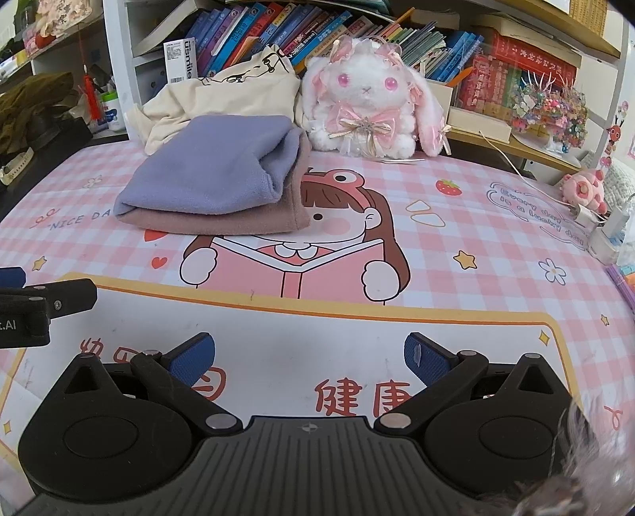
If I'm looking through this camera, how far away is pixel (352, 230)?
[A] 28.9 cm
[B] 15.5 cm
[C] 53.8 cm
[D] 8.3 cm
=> [A] 28.9 cm
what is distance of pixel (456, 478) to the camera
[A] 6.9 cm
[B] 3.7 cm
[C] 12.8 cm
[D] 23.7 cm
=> [B] 3.7 cm
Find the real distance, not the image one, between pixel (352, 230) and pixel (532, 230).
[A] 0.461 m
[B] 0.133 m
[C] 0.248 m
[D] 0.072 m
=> [C] 0.248 m
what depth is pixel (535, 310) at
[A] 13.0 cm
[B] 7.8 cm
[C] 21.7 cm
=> [C] 21.7 cm
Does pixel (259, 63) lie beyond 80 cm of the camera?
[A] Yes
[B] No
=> [B] No
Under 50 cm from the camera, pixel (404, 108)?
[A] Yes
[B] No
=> [A] Yes
